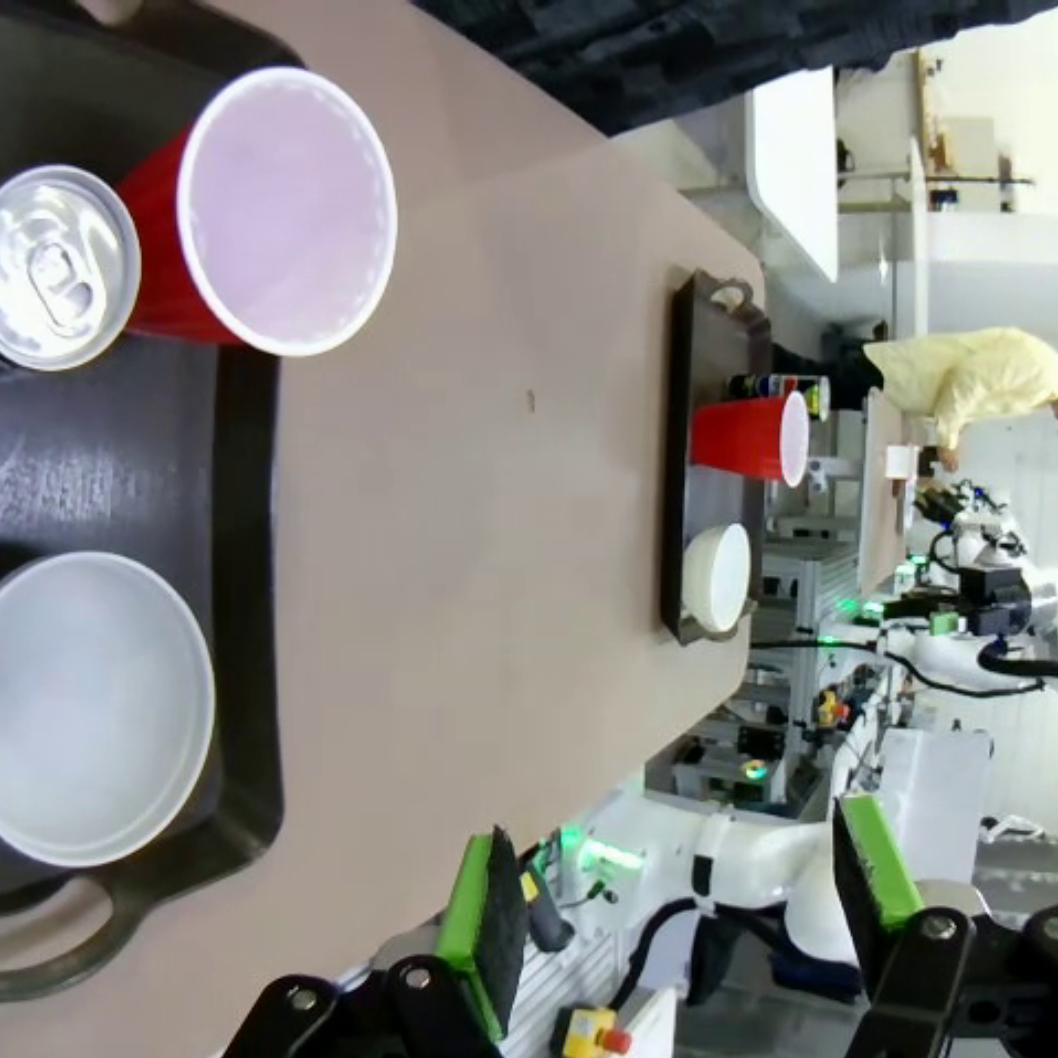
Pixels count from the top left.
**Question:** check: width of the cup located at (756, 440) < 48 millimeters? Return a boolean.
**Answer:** false

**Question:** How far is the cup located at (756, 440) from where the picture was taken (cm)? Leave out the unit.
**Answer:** 79.6

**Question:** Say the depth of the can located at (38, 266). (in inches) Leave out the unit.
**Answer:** 5.8

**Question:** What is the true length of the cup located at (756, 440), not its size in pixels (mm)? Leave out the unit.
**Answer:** 126

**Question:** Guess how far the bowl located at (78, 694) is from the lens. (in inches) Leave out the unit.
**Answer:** 10.5

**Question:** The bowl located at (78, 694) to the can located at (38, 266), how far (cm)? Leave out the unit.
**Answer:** 19.5

